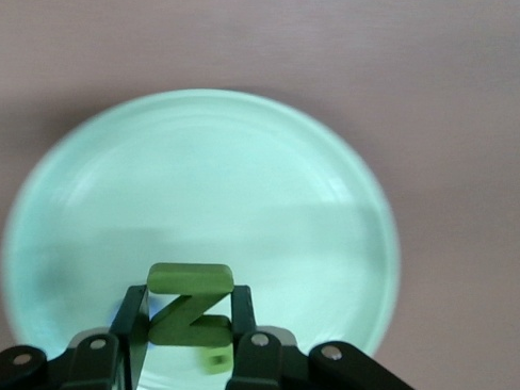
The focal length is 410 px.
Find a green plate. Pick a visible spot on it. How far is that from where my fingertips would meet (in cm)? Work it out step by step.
Where the fingertips would meet: pixel (188, 307), depth ≈ 16.4 cm
Green plate: pixel (185, 176), depth ≈ 22.0 cm
Ahead = object depth - fingertip depth = 22.0 - 16.4 = 5.6 cm
Right of the fingertips ≈ -0.5 cm
Down from the fingertips ≈ -5.0 cm
Straight-line distance = √(ahead² + right² + down²) = √(5.6² + (-0.5)² + (-5.0)²) = 7.5 cm
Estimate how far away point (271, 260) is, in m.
0.231
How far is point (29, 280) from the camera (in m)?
0.220
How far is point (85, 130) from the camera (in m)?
0.198
